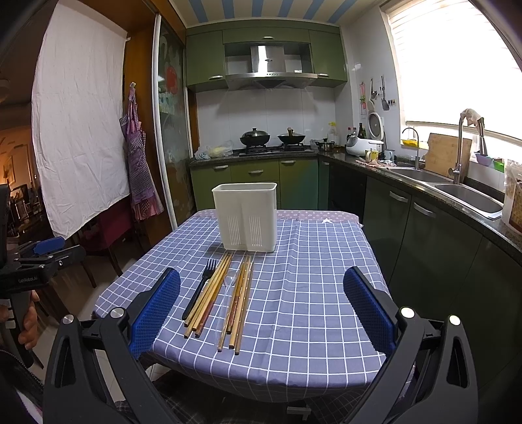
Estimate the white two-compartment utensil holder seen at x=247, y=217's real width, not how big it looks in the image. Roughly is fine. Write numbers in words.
Fourteen centimetres

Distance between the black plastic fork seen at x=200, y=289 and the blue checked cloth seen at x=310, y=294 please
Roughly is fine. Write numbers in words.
Twenty-one centimetres

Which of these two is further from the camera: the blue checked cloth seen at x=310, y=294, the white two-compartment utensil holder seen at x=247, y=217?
The white two-compartment utensil holder

